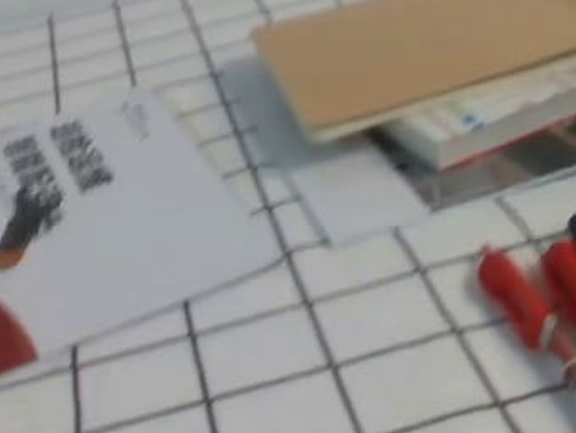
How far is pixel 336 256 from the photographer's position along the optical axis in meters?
0.431

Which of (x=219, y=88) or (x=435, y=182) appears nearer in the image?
(x=435, y=182)

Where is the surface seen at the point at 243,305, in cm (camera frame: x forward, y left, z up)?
(41.5, 1.8, -3.6)

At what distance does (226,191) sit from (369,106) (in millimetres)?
79

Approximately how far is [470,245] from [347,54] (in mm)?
148

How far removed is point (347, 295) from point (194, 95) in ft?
0.714

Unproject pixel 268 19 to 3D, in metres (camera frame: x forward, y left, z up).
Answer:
(0.661, 0.013, 0.128)

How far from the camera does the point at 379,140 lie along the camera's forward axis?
1.641 ft

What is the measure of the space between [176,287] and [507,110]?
0.564 ft

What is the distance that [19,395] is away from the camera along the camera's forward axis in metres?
0.394

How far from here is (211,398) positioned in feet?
1.226

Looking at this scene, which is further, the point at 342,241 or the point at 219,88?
the point at 219,88

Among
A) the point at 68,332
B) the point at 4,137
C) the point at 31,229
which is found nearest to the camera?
the point at 68,332

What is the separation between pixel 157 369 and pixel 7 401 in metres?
0.058

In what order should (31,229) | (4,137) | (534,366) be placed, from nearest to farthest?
(534,366), (31,229), (4,137)

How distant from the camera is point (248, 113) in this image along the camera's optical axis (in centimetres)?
55.2

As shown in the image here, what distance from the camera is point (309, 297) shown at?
1.352 feet

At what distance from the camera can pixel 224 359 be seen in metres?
0.390

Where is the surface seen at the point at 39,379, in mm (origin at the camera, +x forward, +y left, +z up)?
(399, 97, -64)

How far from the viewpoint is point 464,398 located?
0.352m

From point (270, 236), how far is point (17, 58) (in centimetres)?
30.8

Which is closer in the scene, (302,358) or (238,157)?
(302,358)

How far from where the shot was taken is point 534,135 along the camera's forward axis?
0.478 metres
